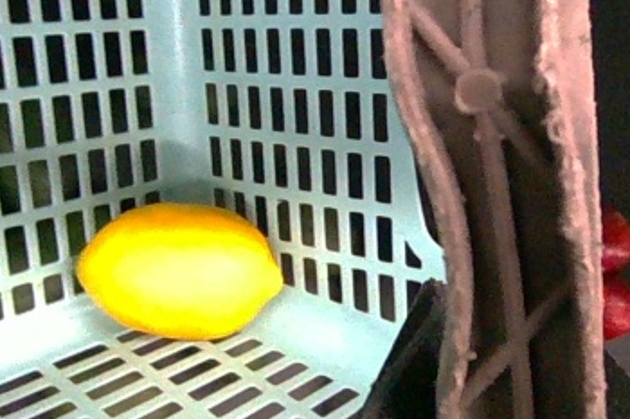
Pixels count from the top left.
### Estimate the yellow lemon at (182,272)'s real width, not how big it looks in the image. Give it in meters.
0.060 m

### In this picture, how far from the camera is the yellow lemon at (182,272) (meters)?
0.308 m

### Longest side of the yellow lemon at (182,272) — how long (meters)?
0.090 m

